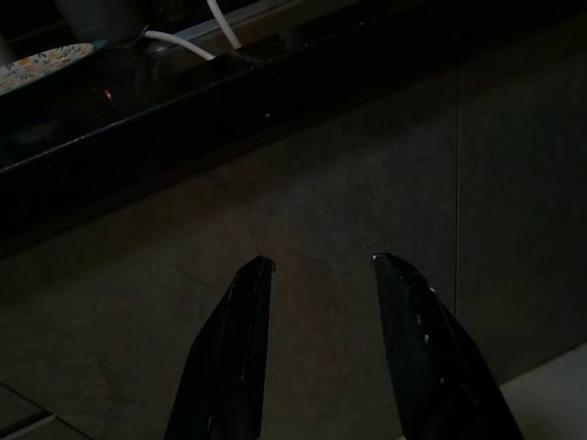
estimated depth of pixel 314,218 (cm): 34
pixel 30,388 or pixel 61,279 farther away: pixel 30,388
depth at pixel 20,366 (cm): 33
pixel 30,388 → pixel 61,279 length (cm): 14
